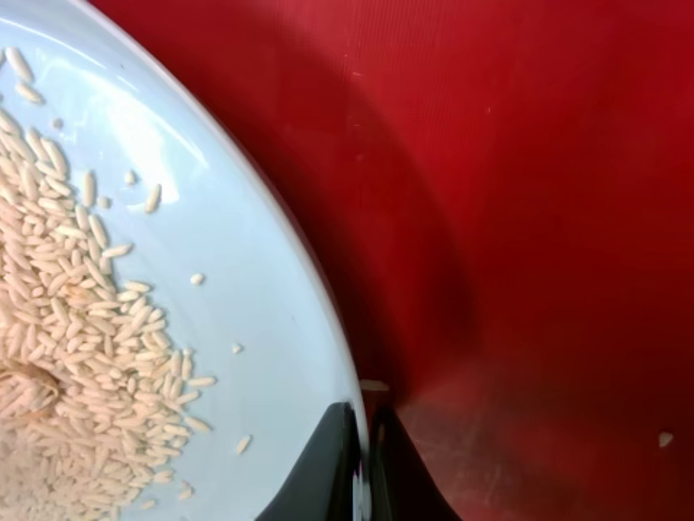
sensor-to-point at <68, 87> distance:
3.4 inches.
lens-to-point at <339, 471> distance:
2.6 inches.
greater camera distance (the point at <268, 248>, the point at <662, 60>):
The point at <268, 248>.
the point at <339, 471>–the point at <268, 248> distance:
1.6 inches.
